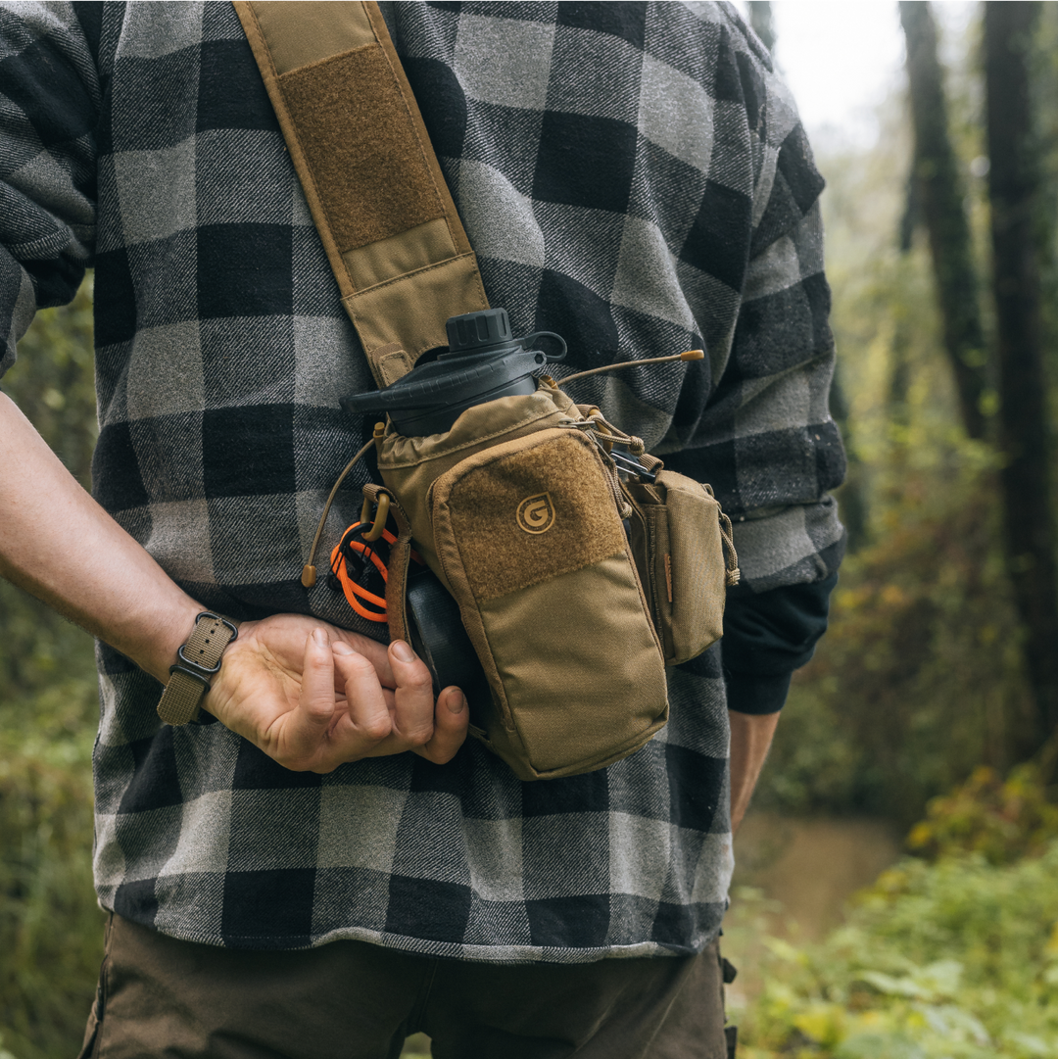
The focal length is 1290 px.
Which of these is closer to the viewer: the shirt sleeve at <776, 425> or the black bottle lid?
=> The black bottle lid, by the look of it.
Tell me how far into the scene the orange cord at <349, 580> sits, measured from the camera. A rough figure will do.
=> 77cm, roughly.
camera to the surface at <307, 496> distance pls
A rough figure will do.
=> Roughly 77cm from the viewpoint.
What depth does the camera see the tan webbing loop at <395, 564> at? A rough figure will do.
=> About 76cm from the camera.
